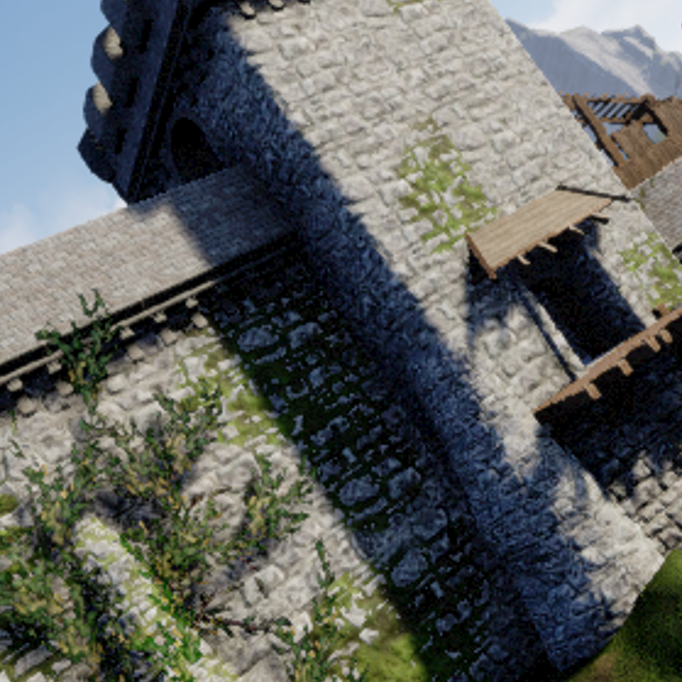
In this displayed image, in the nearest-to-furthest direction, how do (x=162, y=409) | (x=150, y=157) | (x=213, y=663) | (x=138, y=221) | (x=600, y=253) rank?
(x=213, y=663), (x=162, y=409), (x=138, y=221), (x=600, y=253), (x=150, y=157)

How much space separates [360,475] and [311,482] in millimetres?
1469

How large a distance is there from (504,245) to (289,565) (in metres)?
10.3

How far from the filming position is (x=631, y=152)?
1169 inches

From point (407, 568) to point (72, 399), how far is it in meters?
9.72

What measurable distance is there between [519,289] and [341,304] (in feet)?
16.5

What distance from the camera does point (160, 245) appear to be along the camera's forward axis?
21021 millimetres

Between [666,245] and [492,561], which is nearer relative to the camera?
[492,561]

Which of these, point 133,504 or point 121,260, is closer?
point 133,504

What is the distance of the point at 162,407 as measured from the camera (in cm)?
1938

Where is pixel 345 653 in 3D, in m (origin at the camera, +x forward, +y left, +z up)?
(19.08, -0.10, -7.84)

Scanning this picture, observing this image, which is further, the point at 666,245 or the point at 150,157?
the point at 150,157

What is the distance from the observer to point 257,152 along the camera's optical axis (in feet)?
74.7

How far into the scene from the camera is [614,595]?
61.3 feet

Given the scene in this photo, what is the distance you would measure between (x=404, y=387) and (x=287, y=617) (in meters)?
7.13

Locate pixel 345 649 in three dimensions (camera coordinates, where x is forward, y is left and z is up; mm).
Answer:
(19135, -103, -7740)

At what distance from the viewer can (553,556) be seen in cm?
1926

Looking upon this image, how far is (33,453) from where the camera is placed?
1807cm

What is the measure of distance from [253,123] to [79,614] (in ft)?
45.1

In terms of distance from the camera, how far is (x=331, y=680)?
18.7 m

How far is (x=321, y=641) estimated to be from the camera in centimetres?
1866

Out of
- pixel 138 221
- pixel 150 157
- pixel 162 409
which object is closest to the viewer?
pixel 162 409

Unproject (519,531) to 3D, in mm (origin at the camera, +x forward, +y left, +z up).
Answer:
(19651, -4492, -4862)
